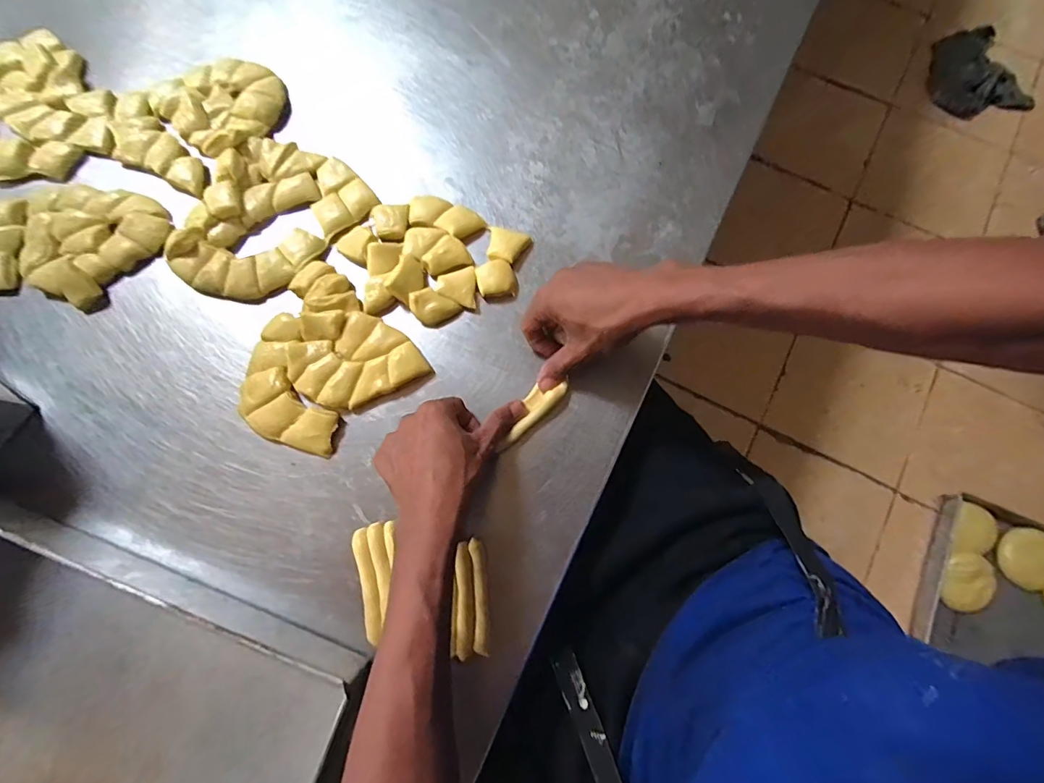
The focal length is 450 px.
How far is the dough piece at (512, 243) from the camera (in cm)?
47.0
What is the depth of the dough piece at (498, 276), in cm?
46.1
